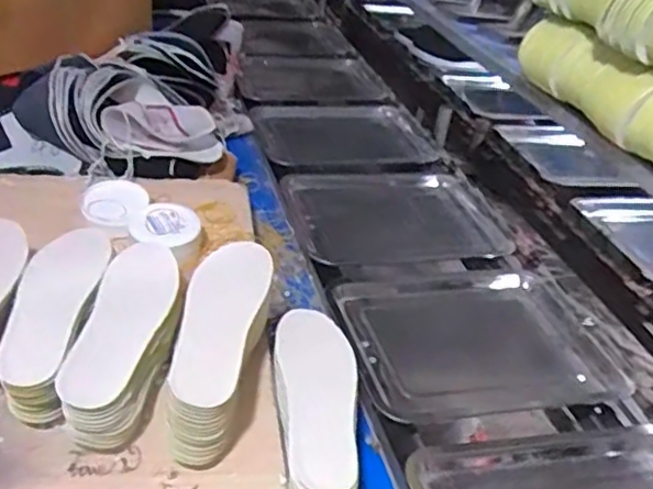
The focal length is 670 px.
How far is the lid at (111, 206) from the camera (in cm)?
101.9
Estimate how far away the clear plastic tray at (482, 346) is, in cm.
94.3
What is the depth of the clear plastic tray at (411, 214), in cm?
119.2
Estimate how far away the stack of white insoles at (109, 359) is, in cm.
75.9
